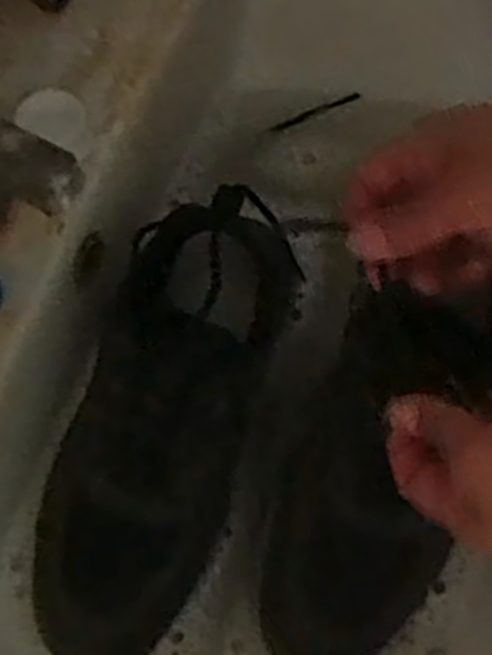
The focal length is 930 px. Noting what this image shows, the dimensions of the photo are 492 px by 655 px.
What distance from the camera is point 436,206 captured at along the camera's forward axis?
382 millimetres

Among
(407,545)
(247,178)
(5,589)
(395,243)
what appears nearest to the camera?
(395,243)

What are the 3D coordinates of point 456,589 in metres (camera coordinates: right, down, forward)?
(0.116, 0.142, 0.525)

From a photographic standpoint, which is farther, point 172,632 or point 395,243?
point 172,632

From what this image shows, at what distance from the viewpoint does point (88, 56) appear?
1.821 ft

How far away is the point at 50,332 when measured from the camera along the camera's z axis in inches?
21.10

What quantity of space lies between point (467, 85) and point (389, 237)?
30.6 centimetres

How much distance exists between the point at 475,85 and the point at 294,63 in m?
0.136

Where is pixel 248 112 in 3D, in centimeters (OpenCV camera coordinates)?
(0.2, -15.1, 64.4)

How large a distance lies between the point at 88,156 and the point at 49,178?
0.419 feet

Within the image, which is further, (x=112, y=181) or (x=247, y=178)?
(x=247, y=178)

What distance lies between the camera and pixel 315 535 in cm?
49.5

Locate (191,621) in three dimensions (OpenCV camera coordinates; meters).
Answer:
(-0.027, 0.157, 0.541)

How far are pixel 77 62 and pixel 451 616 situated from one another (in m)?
0.380

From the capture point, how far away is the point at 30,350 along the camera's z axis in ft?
1.727

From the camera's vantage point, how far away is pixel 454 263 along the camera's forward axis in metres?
0.420

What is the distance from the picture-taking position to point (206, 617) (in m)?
0.540

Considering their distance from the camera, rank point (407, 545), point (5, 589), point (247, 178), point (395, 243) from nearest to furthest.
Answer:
1. point (395, 243)
2. point (407, 545)
3. point (5, 589)
4. point (247, 178)

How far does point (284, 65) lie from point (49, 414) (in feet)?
0.902

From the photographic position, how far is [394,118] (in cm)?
63.4

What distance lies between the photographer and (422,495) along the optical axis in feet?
1.390

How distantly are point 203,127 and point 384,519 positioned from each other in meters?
0.295
